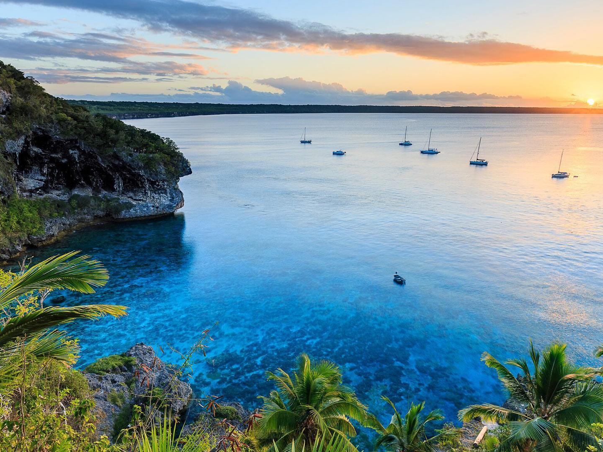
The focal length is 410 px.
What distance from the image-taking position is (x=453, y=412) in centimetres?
2333

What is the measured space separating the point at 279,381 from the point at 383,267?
28583 mm

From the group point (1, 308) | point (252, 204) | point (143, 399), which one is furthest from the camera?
point (252, 204)

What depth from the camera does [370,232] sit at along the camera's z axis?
183 ft

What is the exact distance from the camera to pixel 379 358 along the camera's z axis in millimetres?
28250

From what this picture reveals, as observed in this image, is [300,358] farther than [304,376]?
Yes

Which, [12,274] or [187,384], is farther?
[187,384]

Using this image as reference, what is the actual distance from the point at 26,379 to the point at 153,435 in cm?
300

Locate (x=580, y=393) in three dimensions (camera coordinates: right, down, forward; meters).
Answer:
(10.44, 6.28, 15.56)

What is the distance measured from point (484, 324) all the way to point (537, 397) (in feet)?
58.7

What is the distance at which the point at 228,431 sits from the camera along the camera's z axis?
870 cm

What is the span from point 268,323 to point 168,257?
724 inches

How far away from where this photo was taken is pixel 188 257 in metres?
45.9

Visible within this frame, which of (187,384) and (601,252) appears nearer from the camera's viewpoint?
(187,384)

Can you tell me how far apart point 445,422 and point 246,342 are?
46.2 ft

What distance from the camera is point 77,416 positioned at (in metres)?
6.87

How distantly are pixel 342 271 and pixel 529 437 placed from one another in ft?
94.2

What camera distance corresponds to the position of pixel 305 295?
3752 cm

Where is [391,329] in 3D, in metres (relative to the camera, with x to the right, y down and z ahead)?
(7.03, 8.10, 32.07)

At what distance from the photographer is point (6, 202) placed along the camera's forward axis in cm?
4334

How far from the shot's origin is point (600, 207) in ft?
230

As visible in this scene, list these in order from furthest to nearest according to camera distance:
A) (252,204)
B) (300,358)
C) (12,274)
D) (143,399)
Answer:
(252,204)
(300,358)
(143,399)
(12,274)

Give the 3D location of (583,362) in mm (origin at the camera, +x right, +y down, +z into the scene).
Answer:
(19021, 9209, 28060)
